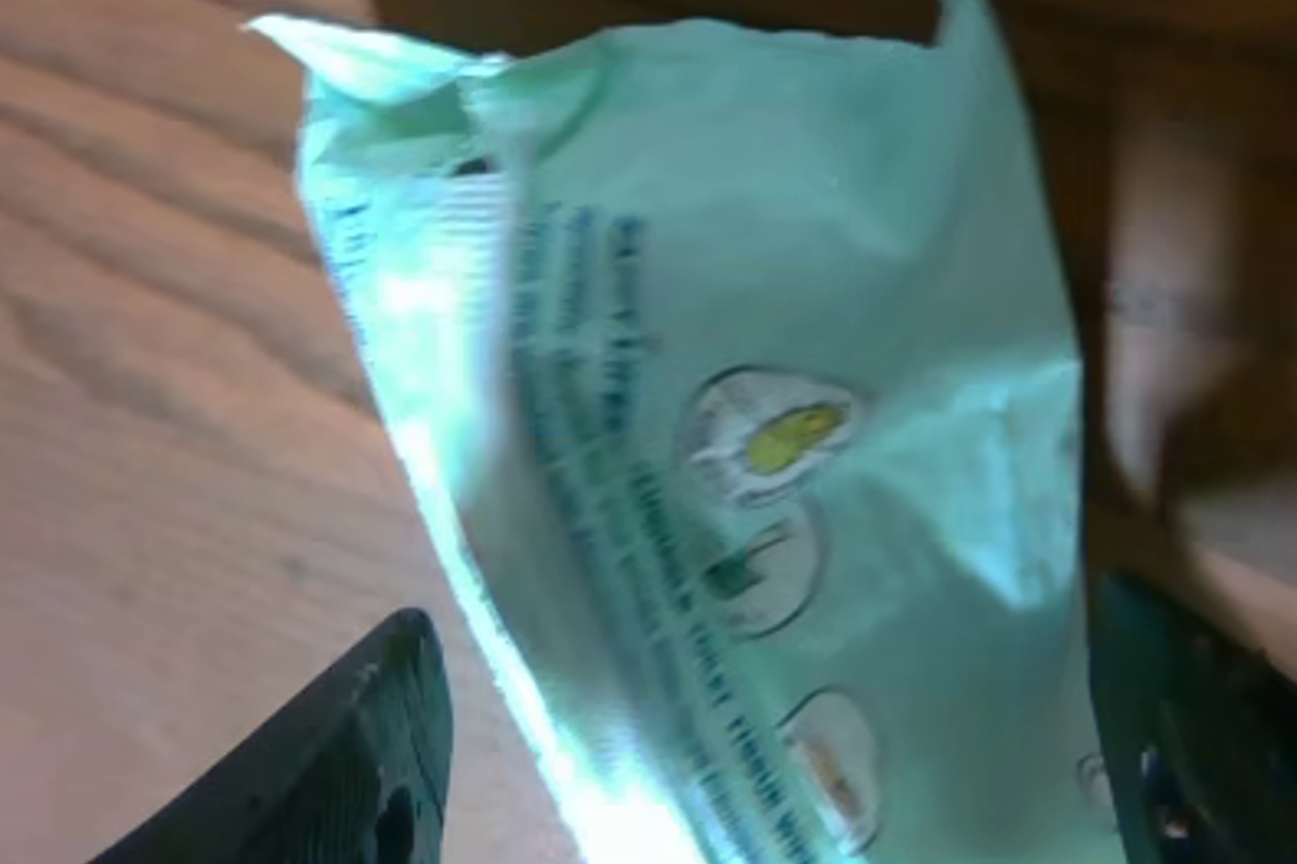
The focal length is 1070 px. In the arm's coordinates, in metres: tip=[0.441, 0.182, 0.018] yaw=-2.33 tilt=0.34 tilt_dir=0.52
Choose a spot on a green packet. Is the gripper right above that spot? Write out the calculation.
Green packet: pixel (684, 231)
Going straight down, the gripper lands at: (733, 678)
Offset right in the image ≈ -0.002 m
Offset up in the image ≈ 0.042 m
Image right, in the arm's axes = (cos(yaw), sin(yaw)) = (cos(-2.33), sin(-2.33)) = (-0.688, -0.725)
Image up, in the arm's axes = (-sin(yaw), cos(yaw)) = (0.725, -0.688)
Move = offset right * image right + offset up * image up = -0.002 * (-0.688, -0.725) + 0.042 * (0.725, -0.688) = (0.032, -0.027) m
Target = tip + move = (0.441, 0.182) + (0.032, -0.027) = (0.473, 0.155) m
Distance to move = sqrt(0.032^2 + (-0.027)^2) = 0.042 m
Lined up (within 0.02 m)? 0.042 >= 0.02, so no
